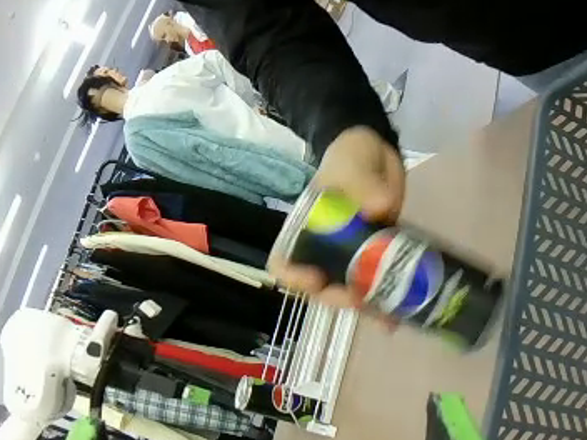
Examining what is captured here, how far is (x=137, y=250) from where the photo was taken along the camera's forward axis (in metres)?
1.929

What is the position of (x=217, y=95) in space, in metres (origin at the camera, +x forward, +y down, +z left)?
(2.300, -0.482, 0.294)

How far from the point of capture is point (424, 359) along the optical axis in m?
0.736

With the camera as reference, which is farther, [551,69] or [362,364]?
[362,364]

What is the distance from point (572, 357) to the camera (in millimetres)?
415

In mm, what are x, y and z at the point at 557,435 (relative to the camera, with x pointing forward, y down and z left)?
(397, 159, -195)

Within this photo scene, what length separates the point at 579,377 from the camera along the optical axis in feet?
1.359

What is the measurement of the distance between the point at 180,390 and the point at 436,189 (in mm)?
491

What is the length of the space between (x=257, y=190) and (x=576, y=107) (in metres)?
1.946

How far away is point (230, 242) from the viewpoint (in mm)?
2127

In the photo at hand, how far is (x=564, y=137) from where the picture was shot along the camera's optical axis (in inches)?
17.90

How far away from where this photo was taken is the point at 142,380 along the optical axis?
0.879m

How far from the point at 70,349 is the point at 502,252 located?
0.633 meters

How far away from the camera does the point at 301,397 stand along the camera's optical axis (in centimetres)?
97.7

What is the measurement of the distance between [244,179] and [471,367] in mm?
1772

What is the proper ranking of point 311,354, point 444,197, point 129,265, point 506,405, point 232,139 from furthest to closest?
1. point 232,139
2. point 129,265
3. point 311,354
4. point 444,197
5. point 506,405

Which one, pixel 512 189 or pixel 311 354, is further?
pixel 311 354

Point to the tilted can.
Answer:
(399, 275)
